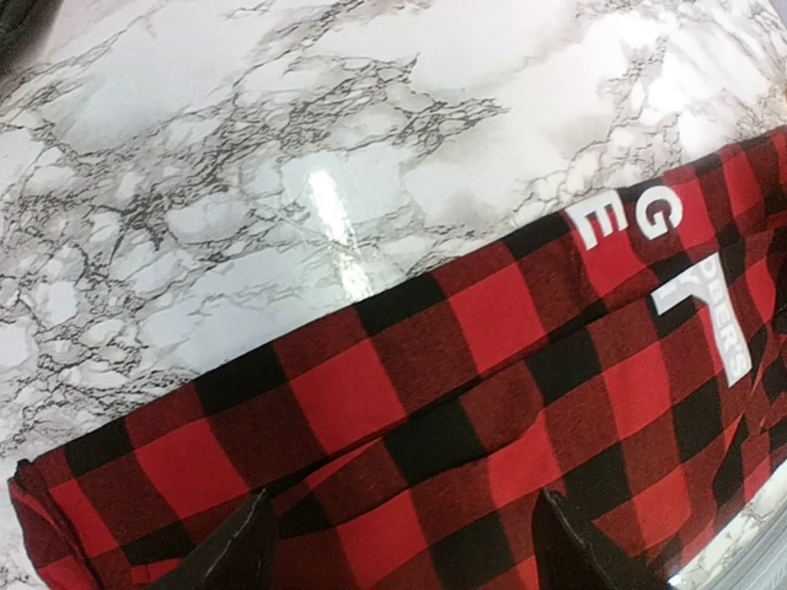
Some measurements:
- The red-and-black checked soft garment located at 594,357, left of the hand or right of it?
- Horizontally, the red-and-black checked soft garment located at 594,357 is offset from the gripper to the right.
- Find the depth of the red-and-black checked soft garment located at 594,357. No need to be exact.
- Relative to the camera, the red-and-black checked soft garment located at 594,357 sits at a depth of 19 centimetres.
